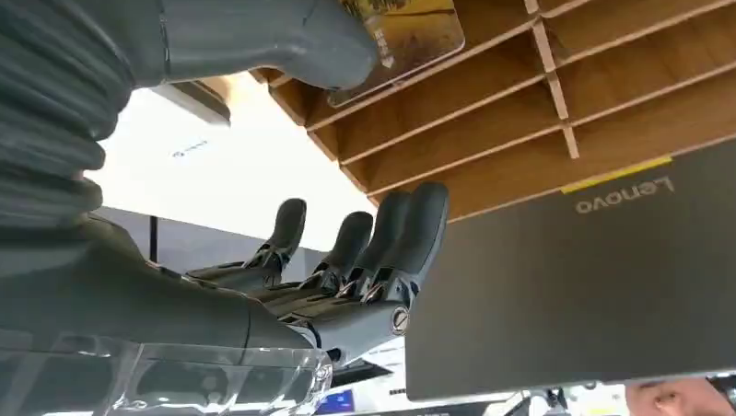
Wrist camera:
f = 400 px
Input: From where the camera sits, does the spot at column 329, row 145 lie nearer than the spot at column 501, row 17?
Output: No.
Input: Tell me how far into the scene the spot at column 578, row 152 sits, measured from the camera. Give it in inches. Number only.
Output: 7.3
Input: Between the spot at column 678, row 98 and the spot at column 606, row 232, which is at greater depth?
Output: spot at column 606, row 232
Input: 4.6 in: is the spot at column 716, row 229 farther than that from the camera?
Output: Yes.
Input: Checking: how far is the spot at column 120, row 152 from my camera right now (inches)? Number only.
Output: 12.6
